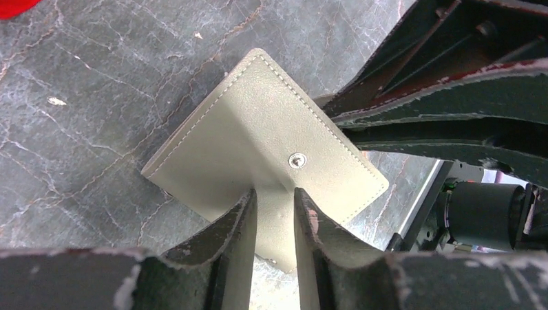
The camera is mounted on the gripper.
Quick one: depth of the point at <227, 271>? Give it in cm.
around 6.6cm
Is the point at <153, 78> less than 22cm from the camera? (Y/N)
Y
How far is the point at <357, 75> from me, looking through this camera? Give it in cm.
around 14.7cm
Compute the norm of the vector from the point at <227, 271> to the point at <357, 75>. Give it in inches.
around 4.6in
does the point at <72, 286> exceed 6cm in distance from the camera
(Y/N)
N
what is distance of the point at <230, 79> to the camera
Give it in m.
around 0.126m
